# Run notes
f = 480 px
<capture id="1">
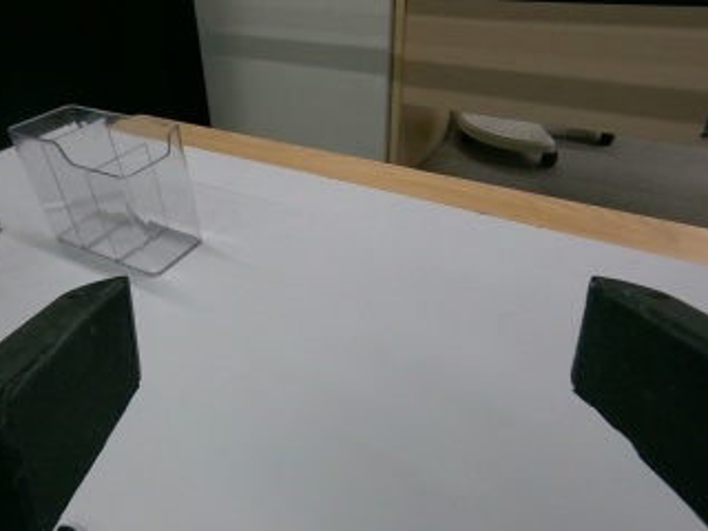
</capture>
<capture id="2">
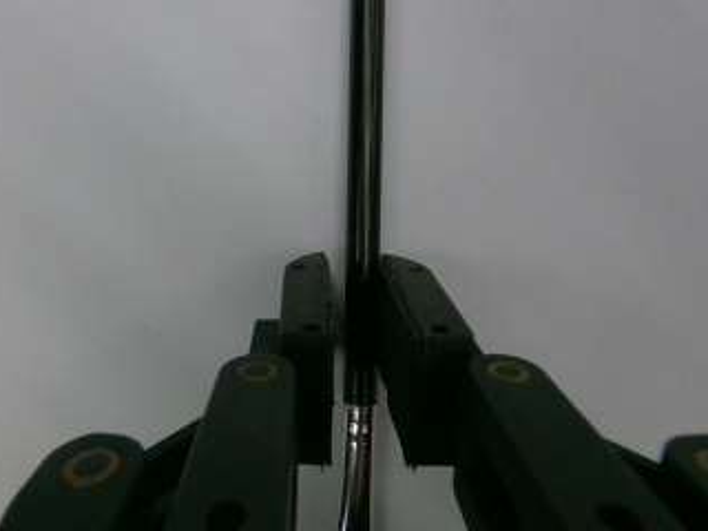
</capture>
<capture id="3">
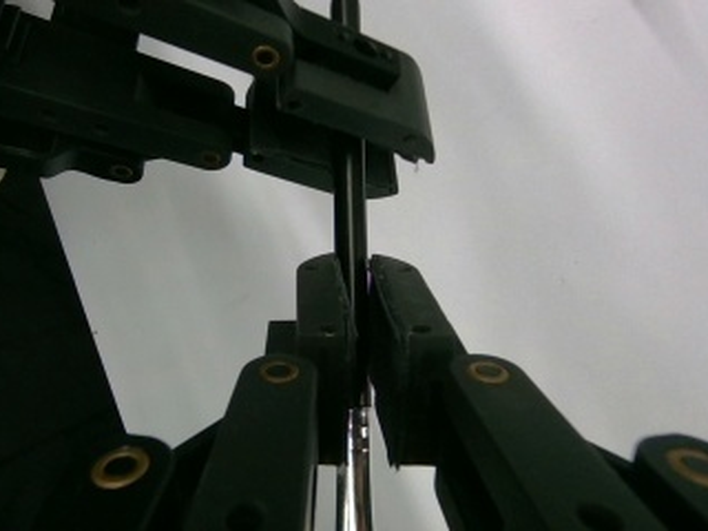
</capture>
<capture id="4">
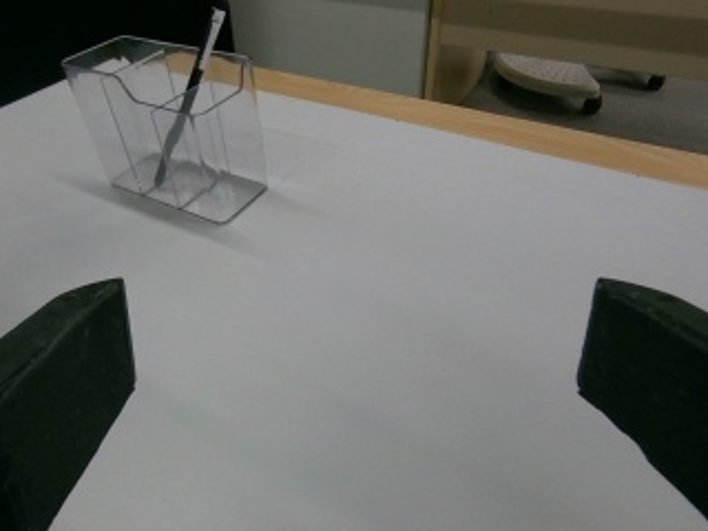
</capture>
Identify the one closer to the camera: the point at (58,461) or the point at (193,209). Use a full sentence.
Between the point at (58,461) and the point at (193,209), the one that comes first in depth is the point at (58,461).
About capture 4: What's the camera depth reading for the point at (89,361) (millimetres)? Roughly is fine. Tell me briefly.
The point at (89,361) appears at a camera distance of 72mm.
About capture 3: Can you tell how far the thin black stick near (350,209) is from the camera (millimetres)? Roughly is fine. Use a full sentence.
The distance from the camera to the thin black stick near (350,209) is 92mm.
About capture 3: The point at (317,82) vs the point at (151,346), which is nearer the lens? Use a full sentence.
Between the point at (317,82) and the point at (151,346), the lens is nearest to the point at (317,82).
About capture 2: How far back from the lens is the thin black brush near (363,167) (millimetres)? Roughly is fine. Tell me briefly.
The thin black brush near (363,167) sits 104mm from the camera.
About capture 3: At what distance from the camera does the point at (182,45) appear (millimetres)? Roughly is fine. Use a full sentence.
The image puts the point at (182,45) at a depth of 83mm.
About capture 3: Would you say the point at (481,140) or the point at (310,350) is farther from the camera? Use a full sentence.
When the point at (481,140) and the point at (310,350) are compared by camera distance, the farther is the point at (481,140).
